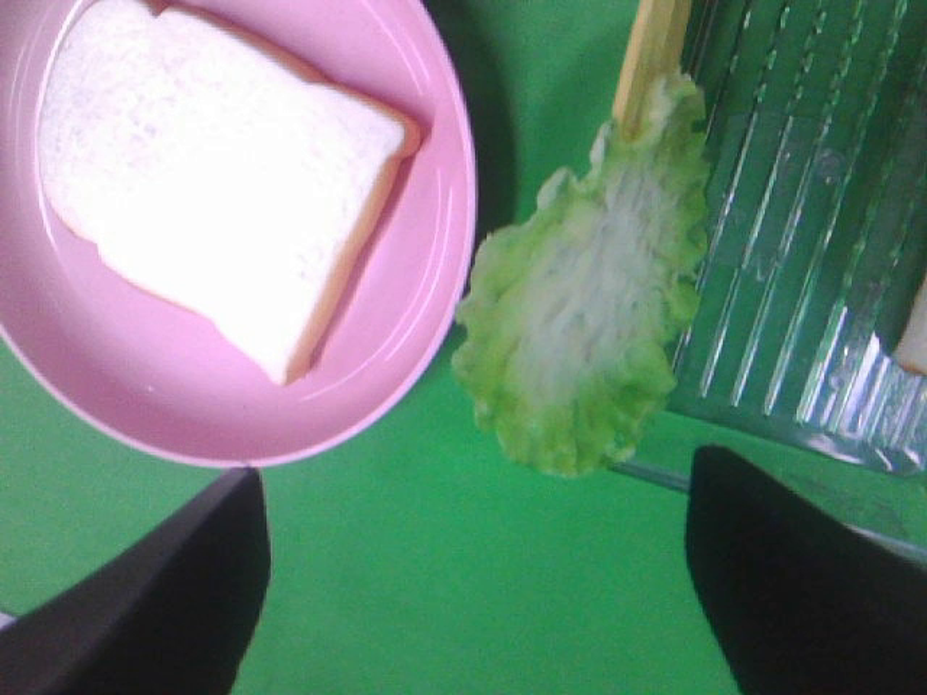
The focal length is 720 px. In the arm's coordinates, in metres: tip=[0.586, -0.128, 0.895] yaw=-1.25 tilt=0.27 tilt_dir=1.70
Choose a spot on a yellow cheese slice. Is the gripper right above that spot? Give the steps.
Yellow cheese slice: at (653, 52)
Spot straight below the gripper: (532, 355)
Gap right in the image: about 0.023 m
Gap up in the image: about 0.076 m
Image right, in the arm's axes = (cos(yaw), sin(yaw)) = (cos(-1.25), sin(-1.25)) = (0.315, -0.949)
Image up, in the arm's axes = (-sin(yaw), cos(yaw)) = (0.949, 0.315)
Move = gap right * image right + gap up * image up = 0.023 * (0.315, -0.949) + 0.076 * (0.949, 0.315) = (0.079, 0.002) m
Target = tip + move = (0.586, -0.128) + (0.079, 0.002) = (0.665, -0.126) m
Distance to move = sqrt(0.079^2 + 0.002^2) = 0.079 m
Lined up (within 0.02 m)? 0.079 >= 0.02, so no
